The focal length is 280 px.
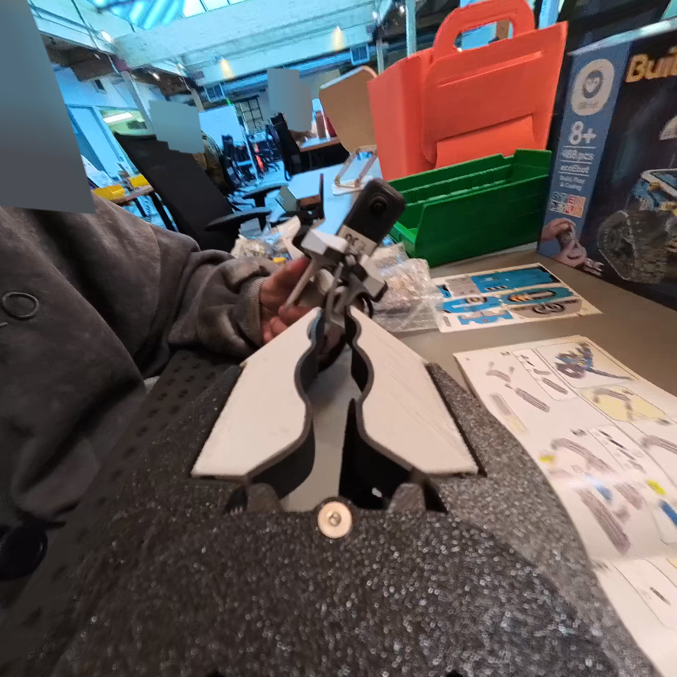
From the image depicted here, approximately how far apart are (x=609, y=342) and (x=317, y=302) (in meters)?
0.283

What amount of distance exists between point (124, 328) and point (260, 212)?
0.761 metres

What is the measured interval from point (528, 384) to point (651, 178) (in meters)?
0.233

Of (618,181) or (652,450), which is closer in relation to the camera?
(652,450)

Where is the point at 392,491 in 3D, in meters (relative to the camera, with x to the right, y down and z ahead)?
(0.014, 0.038, 0.072)

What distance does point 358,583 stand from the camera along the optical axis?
4.4 cm

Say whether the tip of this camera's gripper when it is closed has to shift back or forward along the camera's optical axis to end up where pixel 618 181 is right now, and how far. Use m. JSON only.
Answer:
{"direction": "forward", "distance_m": 0.143}

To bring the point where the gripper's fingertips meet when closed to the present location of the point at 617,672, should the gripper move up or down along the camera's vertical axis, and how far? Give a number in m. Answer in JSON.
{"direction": "down", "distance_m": 0.061}

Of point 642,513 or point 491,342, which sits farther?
point 491,342

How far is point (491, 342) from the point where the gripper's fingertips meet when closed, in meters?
0.226

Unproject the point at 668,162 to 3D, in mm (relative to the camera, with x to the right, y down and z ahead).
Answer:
(294, -157, 253)

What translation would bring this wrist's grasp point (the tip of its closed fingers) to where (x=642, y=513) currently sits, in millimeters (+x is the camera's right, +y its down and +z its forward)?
(168, 112, 4)

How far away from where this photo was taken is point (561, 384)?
0.240 m

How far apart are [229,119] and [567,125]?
608.2 centimetres

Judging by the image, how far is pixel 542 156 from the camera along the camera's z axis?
503mm

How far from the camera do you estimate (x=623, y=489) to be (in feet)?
0.536

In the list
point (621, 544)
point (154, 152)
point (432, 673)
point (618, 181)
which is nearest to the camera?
point (432, 673)

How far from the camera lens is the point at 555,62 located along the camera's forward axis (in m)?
0.502

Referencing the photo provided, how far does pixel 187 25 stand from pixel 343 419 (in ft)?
23.463

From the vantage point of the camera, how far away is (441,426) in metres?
0.074

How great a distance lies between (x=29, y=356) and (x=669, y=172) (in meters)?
0.574

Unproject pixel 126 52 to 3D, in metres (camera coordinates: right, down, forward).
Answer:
(-3.490, -4.702, 4.673)

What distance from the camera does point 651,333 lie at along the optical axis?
27.3cm

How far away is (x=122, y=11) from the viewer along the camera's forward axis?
4468 millimetres

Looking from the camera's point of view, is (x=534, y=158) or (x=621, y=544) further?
(x=534, y=158)

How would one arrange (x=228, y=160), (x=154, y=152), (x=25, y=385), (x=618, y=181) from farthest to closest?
(x=228, y=160) → (x=154, y=152) → (x=618, y=181) → (x=25, y=385)

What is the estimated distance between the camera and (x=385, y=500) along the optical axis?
0.662 feet
